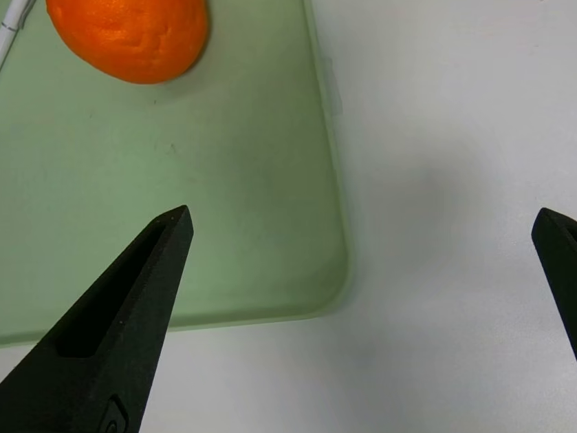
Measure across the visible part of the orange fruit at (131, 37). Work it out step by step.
Real span ~ 7.2 cm
Edges: (60, 37), (205, 37)
Apparent span = 205 - 60 = 145 px
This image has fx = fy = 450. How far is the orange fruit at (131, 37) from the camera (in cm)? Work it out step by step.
Depth = focal length * real span / apparent span = 450 * 7.2 / 145 = 22.3 cm
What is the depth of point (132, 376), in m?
0.08
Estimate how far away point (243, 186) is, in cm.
27.3
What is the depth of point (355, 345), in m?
0.26
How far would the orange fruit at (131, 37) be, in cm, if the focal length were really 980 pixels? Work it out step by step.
Depth = focal length * real span / apparent span = 980 * 7.2 / 145 = 48.7 cm
